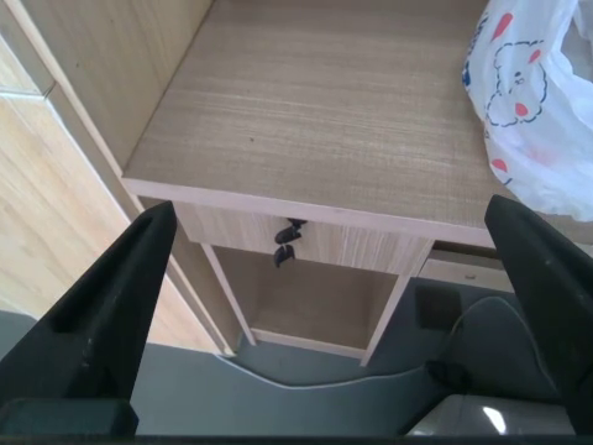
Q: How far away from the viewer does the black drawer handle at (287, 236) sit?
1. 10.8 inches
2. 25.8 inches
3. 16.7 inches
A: 3
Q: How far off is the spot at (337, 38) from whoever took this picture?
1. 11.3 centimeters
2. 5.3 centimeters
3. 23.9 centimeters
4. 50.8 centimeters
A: 4
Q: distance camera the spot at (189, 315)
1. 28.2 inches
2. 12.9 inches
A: 1
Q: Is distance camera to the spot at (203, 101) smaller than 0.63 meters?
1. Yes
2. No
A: 1
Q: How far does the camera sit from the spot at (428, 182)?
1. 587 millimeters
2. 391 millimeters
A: 2
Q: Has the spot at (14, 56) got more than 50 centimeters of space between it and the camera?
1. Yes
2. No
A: 2
